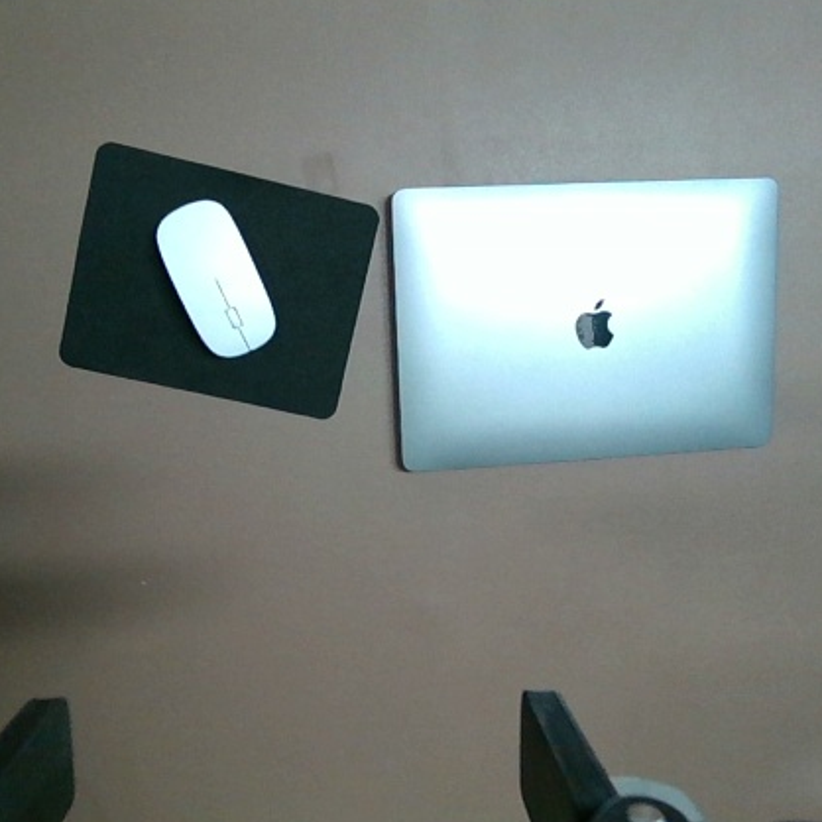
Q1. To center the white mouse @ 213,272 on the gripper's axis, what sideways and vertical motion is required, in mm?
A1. It's 85 mm to the left and 135 mm up in the gripper's frame.

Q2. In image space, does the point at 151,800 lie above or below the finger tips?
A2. In the frame, the point at 151,800 is below the finger tips.

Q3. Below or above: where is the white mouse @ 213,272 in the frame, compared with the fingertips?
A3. In the frame, the white mouse @ 213,272 is above the fingertips.

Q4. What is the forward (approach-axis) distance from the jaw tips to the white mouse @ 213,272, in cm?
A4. It's 38.5 cm.

